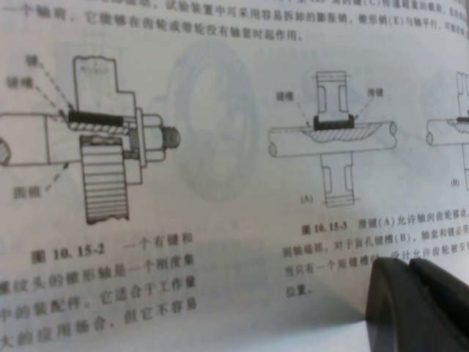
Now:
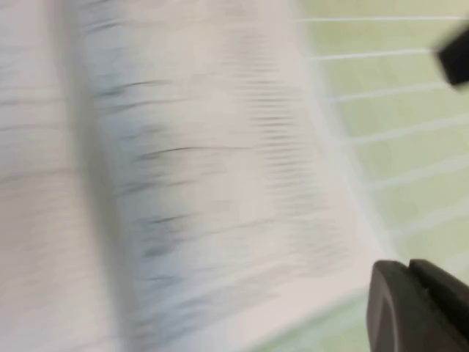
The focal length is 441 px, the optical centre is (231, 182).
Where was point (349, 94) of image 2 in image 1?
out of view
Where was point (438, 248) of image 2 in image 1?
out of view
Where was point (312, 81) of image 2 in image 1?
out of view
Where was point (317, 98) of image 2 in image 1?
out of view
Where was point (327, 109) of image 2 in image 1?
out of view
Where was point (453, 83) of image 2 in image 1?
moved
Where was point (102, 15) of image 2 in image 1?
out of view
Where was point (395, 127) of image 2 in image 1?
out of view
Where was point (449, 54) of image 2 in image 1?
moved
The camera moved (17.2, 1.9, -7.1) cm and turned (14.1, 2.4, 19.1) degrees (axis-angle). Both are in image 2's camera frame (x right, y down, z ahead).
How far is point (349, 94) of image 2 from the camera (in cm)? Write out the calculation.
Match in image 1: out of view, so can't triangulate
Depth ~ 38.5 cm
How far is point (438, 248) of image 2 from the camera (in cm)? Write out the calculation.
Match in image 1: out of view, so can't triangulate
Depth ~ 34.6 cm
